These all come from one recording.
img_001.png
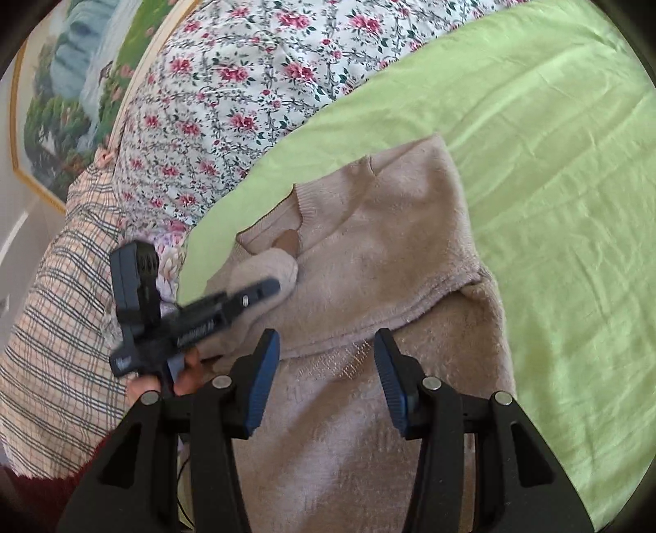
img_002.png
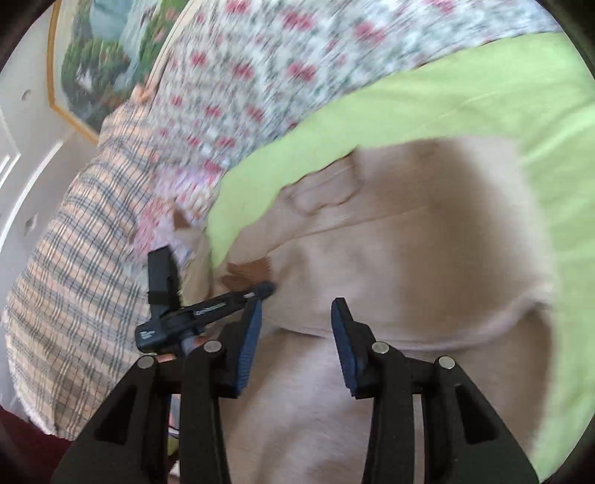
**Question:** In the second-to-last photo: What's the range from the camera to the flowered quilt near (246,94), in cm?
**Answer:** about 34.1cm

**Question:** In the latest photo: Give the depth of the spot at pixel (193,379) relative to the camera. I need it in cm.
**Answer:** about 6.0cm

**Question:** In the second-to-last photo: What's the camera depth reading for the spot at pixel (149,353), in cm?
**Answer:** about 15.7cm

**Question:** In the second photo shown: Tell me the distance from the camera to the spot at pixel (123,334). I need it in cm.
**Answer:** about 49.5cm

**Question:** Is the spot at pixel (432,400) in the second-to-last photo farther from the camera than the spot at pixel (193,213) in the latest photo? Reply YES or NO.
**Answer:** NO

